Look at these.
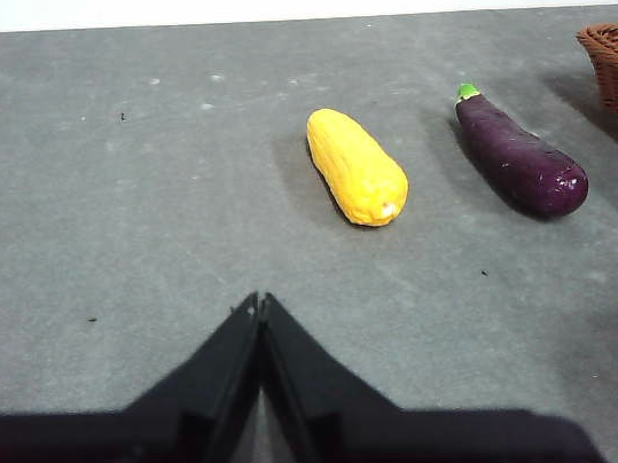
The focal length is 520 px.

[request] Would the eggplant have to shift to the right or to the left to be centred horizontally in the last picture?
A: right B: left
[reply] B
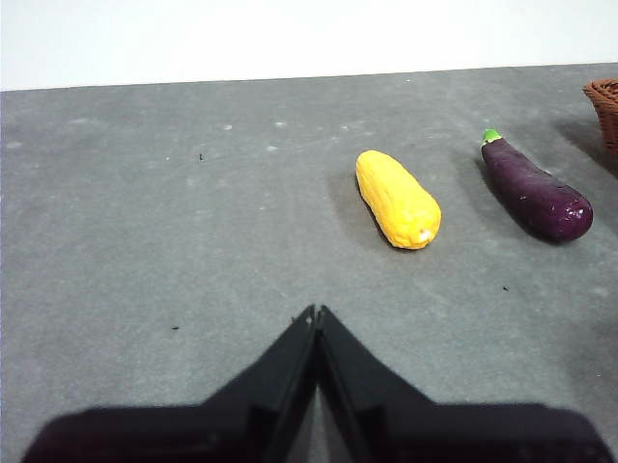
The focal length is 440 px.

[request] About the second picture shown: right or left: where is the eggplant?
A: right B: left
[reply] A
